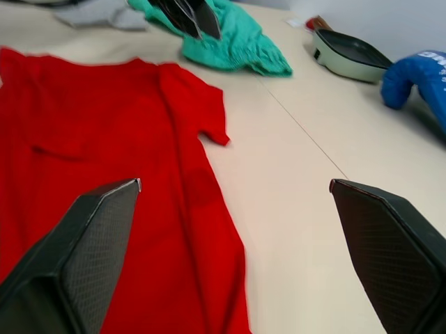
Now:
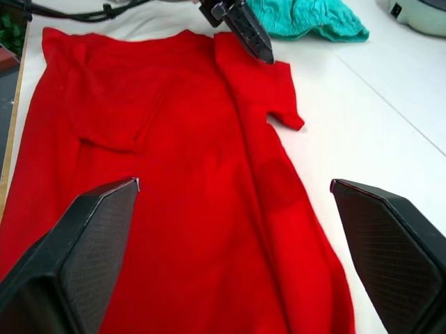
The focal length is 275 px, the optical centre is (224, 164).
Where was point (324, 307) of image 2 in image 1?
[226, 276]
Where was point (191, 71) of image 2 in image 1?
[138, 94]
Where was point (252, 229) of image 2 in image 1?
[177, 221]
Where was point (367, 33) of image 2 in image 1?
[291, 70]
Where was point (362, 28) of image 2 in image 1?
[286, 66]
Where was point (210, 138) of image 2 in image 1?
[148, 150]
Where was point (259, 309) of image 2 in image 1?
[176, 279]
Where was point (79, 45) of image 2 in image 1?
[34, 65]
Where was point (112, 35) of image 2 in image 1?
[67, 58]
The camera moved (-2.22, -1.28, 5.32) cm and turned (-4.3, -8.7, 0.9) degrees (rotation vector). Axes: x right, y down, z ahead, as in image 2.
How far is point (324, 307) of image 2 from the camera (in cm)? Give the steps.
Same point in image 1: (226, 276)
Lens distortion: small
Corrected for the turn = (226, 276) rotated by (4.3, 8.7, -0.9) degrees = (269, 253)
Parallax in x = 269 - 324 = -55 px
Pixels from centre = 269 - 224 = 45 px
Depth = (focal length · move right - pixels from centre · move ahead) / parallax = (275 · (-2.22) - 45 · 5.32) / (-55) = (-610.5 - 239.4) / (-55) = -849.9 / (-55) = 15.5 cm
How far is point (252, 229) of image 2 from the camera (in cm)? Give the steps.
Same point in image 1: (177, 221)
Lens distortion: small
Corrected for the turn = (177, 221) rotated by (4.3, 8.7, -0.9) degrees = (220, 199)
Parallax in x = 220 - 252 = -32 px
Pixels from centre = 220 - 224 = -4 px
Depth = (focal length · move right - pixels from centre · move ahead) / parallax = (275 · (-2.22) - (-4) · 5.32) / (-32) = (-610.5 - (-21.28)) / (-32) = -589.22 / (-32) = 18.4 cm
